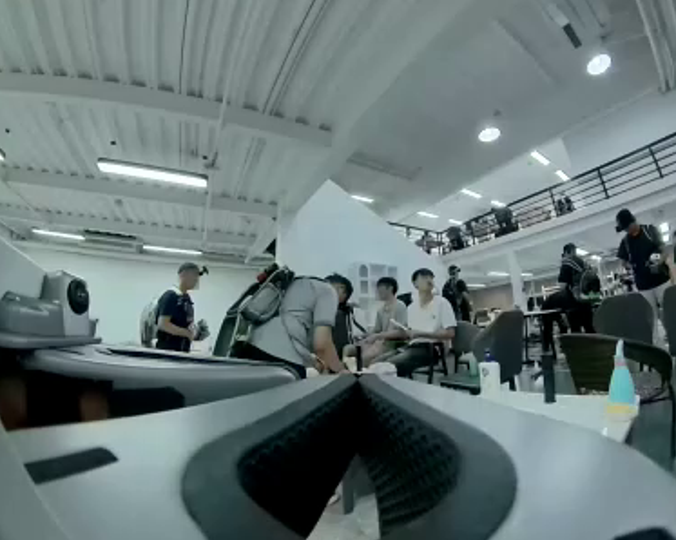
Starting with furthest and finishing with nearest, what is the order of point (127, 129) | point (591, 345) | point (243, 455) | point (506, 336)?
point (127, 129) → point (506, 336) → point (591, 345) → point (243, 455)

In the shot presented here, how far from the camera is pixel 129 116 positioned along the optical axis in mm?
2040

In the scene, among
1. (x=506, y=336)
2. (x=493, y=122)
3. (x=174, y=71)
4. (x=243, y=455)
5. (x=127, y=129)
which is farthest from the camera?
(x=493, y=122)

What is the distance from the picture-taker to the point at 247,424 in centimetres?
7.0

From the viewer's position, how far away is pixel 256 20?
1.29 m

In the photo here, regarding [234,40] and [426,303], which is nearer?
[234,40]

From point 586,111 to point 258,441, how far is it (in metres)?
7.25

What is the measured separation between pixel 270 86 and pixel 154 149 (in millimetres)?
1651

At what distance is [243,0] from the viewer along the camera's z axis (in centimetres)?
114.8

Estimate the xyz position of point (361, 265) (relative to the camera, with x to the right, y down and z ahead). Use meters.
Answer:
(0.402, -0.077, 4.709)

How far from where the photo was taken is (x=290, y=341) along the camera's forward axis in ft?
5.09

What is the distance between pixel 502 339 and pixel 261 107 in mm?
2476

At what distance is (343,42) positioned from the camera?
148.7 centimetres

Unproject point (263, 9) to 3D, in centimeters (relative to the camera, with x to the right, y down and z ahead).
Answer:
(-48.8, -154.9, 122.5)

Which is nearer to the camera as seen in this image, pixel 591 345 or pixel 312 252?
pixel 591 345

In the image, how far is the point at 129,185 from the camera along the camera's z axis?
3.20 meters

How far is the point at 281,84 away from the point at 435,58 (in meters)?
1.17

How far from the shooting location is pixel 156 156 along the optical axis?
2.71 metres

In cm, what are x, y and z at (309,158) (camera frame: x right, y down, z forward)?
(-32.7, -120.0, 281.6)

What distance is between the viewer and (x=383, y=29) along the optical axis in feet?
4.50

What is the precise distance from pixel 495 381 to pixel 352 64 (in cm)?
213.3

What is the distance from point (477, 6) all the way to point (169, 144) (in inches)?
117.10

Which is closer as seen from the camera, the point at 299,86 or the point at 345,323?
the point at 299,86
